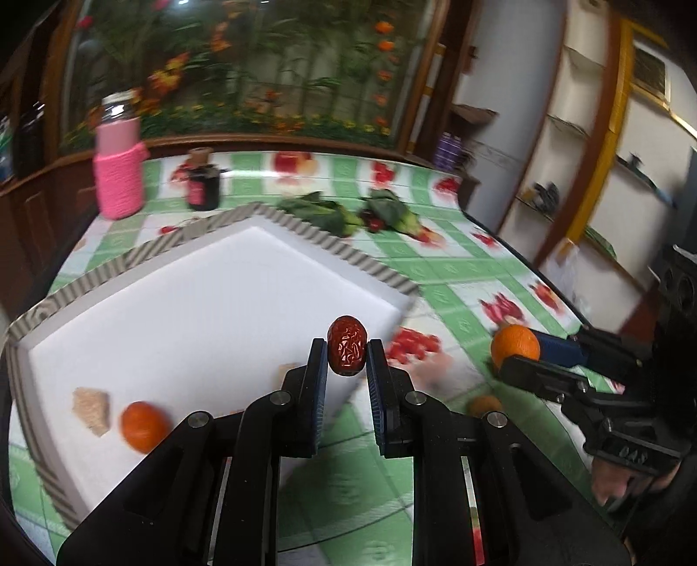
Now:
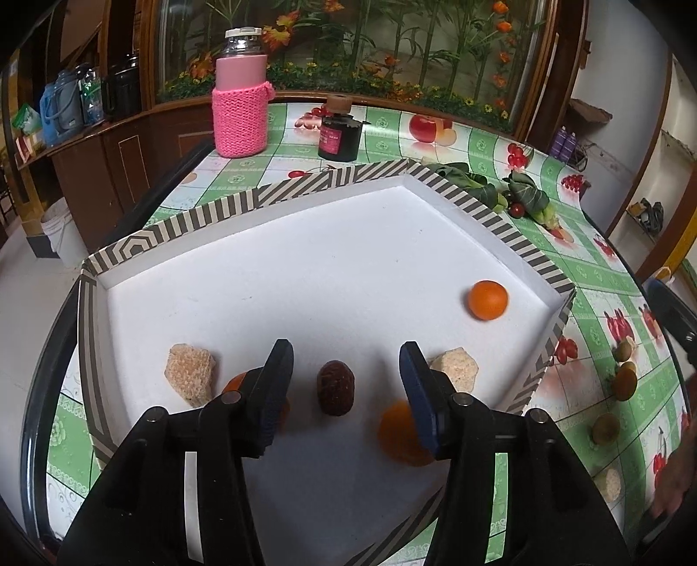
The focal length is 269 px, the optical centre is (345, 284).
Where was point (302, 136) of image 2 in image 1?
[175, 189]
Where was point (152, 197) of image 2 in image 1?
[53, 264]
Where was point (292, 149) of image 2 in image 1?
[165, 205]
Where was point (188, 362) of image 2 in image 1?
[87, 400]
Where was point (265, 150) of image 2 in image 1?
[142, 208]
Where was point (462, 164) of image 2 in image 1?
[316, 194]
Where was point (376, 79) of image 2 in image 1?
[257, 115]
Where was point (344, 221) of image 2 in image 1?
[199, 269]
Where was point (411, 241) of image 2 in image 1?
[256, 277]
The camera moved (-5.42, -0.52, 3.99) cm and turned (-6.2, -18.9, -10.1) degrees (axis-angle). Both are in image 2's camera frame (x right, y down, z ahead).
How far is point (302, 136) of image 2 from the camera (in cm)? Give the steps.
Same point in image 1: (175, 189)
Lens distortion: too large to triangulate
Depth by eye ≈ 38.9 cm
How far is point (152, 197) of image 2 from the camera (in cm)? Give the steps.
Same point in image 1: (53, 264)
Lens distortion: too large to triangulate
Depth by eye ≈ 22.8 cm
